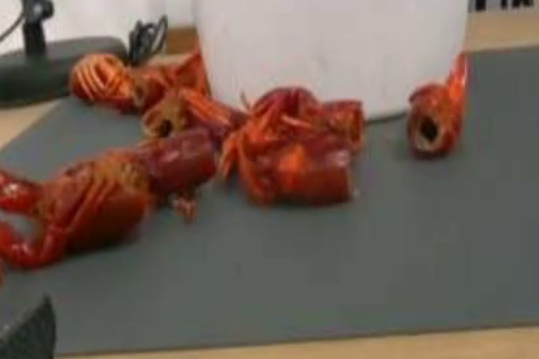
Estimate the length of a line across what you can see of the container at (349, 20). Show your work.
Actual size ≈ 17.8 cm
Edge pixels: (199, 36), (466, 9)
Size in the image = √((466 − 199)² + (36 − 9)²) = 268 px
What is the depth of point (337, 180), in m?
0.30
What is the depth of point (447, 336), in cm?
20.5
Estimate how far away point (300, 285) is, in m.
0.24
